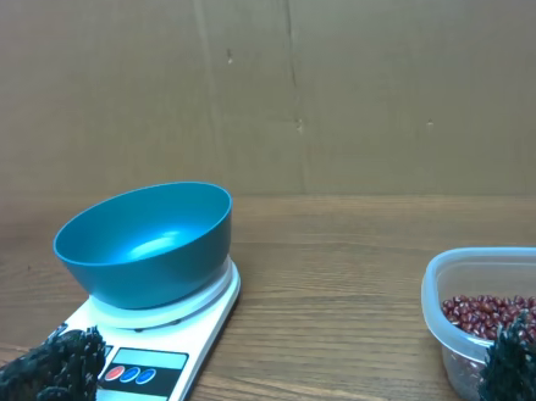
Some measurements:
side shift to align with the white scale seen at <161, 338> (cm) = 12 to the left
left or right from the jaws to the blue bowl seen at <143, 245> = left
forward gap from fingertips along the tool axis to the white scale seen at <161, 338> (cm) = 19
